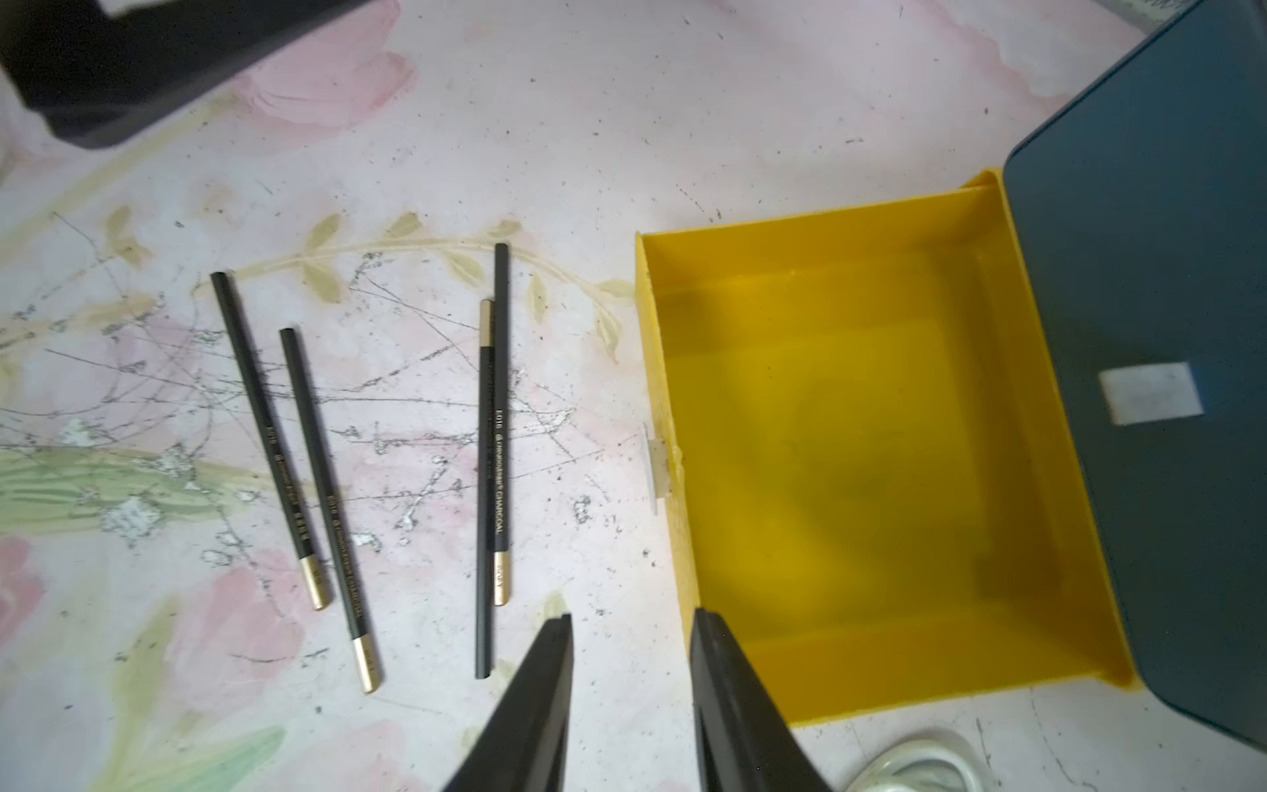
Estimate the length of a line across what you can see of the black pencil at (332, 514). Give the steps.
Actual span ≈ 17.6 cm
Opposite edges: (289, 328), (373, 690)
Span in pixels = √((373 - 289)² + (690 - 328)²) = 372 px
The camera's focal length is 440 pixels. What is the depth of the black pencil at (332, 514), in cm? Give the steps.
Distance from the camera = focal length × actual span / span in pixels = 440 × 17.6 / 372 = 20.8 cm
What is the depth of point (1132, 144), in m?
0.136
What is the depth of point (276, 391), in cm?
23.6
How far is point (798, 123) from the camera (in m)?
0.269
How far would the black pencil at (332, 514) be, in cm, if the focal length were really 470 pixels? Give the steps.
Distance from the camera = focal length × actual span / span in pixels = 470 × 17.6 / 372 = 22.2 cm
